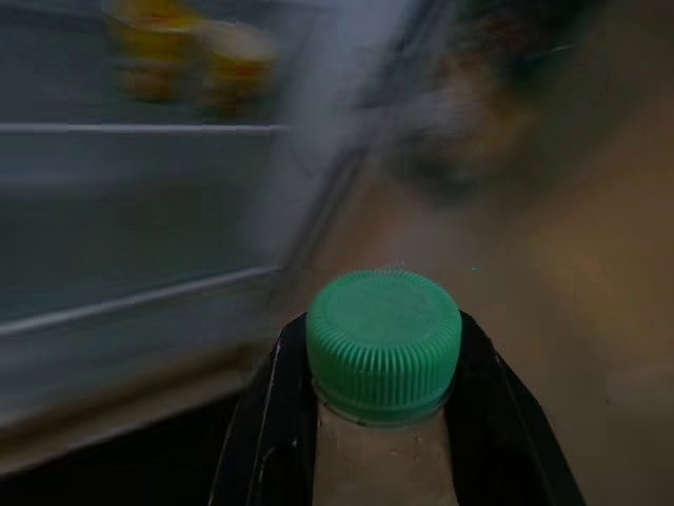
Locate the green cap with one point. (384,342)
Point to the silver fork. Not in the image
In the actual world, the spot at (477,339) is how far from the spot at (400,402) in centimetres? 2.3
